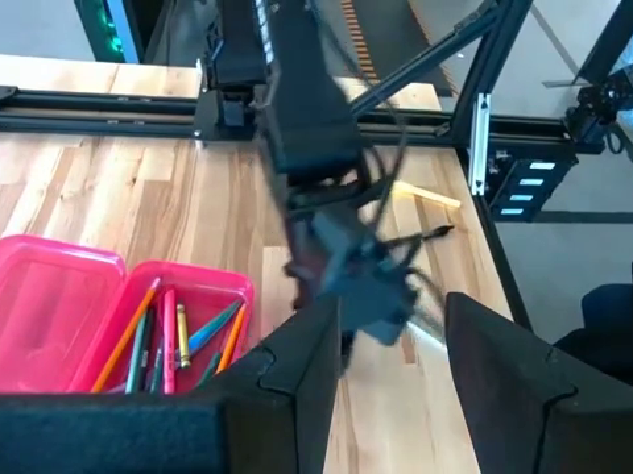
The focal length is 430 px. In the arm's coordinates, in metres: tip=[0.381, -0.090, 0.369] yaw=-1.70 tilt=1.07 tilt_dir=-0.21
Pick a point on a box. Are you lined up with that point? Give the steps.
Box: pixel (206, 298)
Spot straight below the gripper: below the picture
Offset right in the picture ≈ -0.144 m
Offset up in the picture ≈ 0.218 m
Picture right, in the arm's axes = (cos(yaw), sin(yaw)) = (cos(-1.70), sin(-1.70)) = (-0.129, -0.992)
Picture up, in the arm's axes = (-sin(yaw), cos(yaw)) = (0.992, -0.129)
Move = offset right * picture right + offset up * picture up = -0.144 * (-0.129, -0.992) + 0.218 * (0.992, -0.129) = (0.235, 0.115) m
Goal = tip + move = (0.381, -0.090) + (0.235, 0.115) = (0.616, 0.025) m
Length of the move = sqrt(0.235^2 + 0.115^2) = 0.262 m
Lined up (within 0.02 m)? 0.262 >= 0.02, so no
